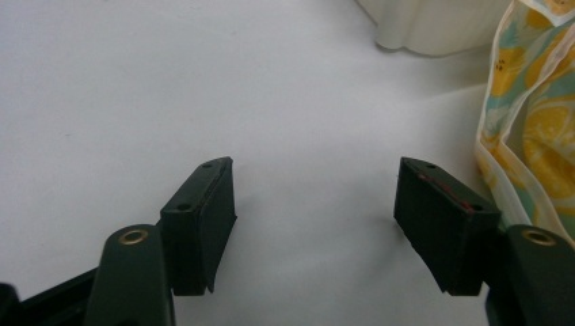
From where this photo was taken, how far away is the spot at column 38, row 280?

I'd estimate 3.7 inches.

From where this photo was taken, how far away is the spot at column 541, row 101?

I'd estimate 4.1 inches.

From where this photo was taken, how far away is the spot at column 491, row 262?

I'd estimate 2.4 inches.

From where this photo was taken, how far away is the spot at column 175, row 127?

I'd estimate 5.0 inches.

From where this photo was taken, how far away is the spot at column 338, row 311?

I'd estimate 3.6 inches.

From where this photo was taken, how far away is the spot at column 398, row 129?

I'd estimate 5.2 inches.

